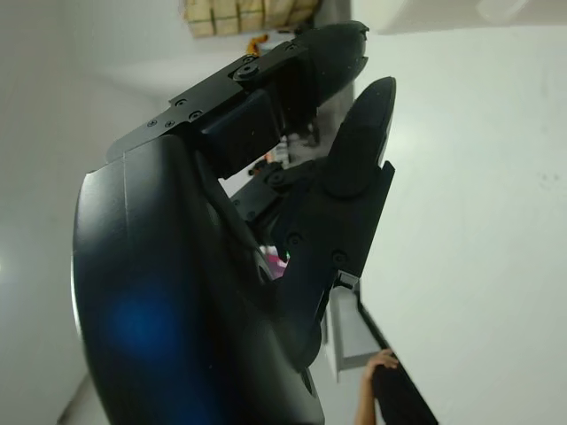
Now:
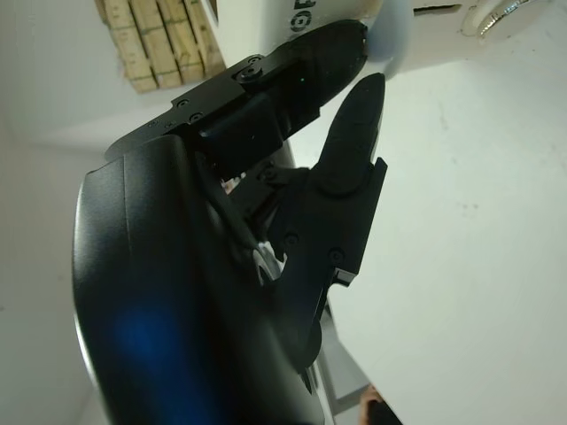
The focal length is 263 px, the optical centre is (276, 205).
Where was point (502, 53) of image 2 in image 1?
out of view
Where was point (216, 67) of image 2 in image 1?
[278, 17]
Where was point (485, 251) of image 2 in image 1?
[553, 222]
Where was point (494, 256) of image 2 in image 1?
[562, 228]
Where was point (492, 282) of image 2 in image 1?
[552, 253]
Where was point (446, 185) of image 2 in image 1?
[529, 154]
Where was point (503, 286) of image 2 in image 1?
[562, 257]
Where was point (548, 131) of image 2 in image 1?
out of view
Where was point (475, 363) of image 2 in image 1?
[510, 330]
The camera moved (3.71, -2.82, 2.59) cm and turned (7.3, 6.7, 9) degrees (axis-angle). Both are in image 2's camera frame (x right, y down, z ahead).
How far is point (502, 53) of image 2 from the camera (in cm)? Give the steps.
In image 1: out of view, so can't triangulate
Depth ≈ 15.8 cm
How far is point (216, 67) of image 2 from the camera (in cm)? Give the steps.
In image 1: (278, 17)
Lens distortion: small
Corrected for the turn = (278, 17) rotated by (-7.3, -6.7, -9) degrees = (223, 66)
Parallax in x = 223 − 216 = 7 px, too small to triangulate
Depth ≈ 195.8 cm
